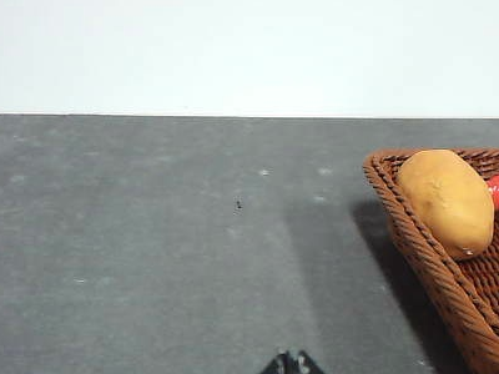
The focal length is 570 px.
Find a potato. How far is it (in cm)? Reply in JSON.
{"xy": [448, 193], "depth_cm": 38.5}
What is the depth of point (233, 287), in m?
0.390
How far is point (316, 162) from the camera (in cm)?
60.8
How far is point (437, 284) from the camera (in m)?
0.302
